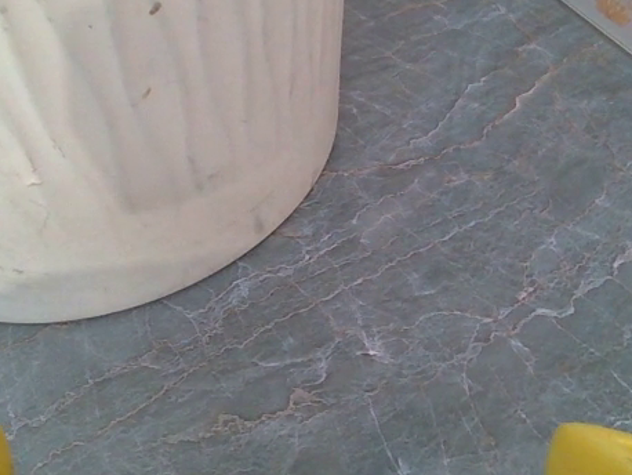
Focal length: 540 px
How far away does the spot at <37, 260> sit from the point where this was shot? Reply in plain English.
14.6 centimeters.

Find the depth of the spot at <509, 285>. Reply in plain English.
Approximately 18.7 centimeters.

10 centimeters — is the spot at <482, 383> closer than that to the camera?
No

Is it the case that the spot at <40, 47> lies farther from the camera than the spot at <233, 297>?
No

